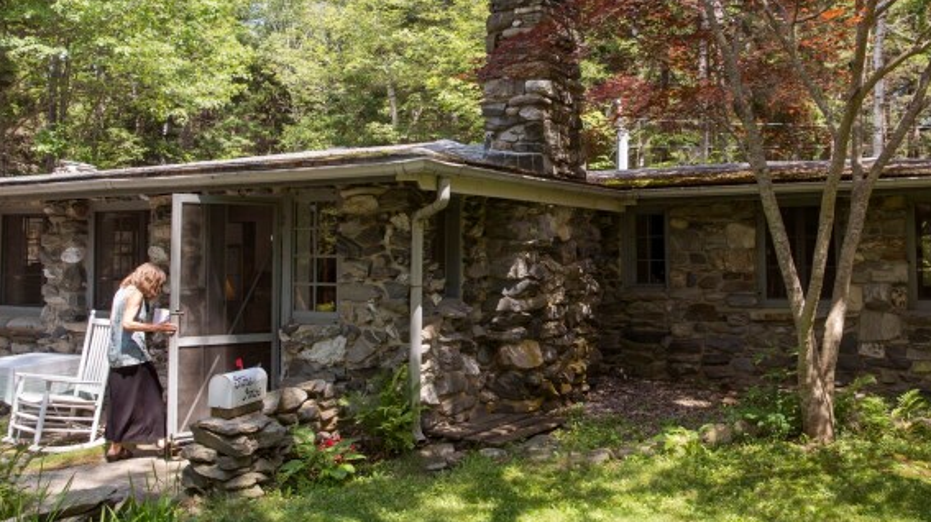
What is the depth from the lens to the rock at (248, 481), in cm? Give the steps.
Opposite edges: (225, 489), (263, 473)
Real span parallel to the image plane ≈ 27.4 cm
Span in the image = √((263 - 225)² + (489 - 473)²) = 41 px
Focal length ≈ 800 px
Depth = focal length × real span / span in the image = 800 × 27.4 / 41 = 534.6 cm
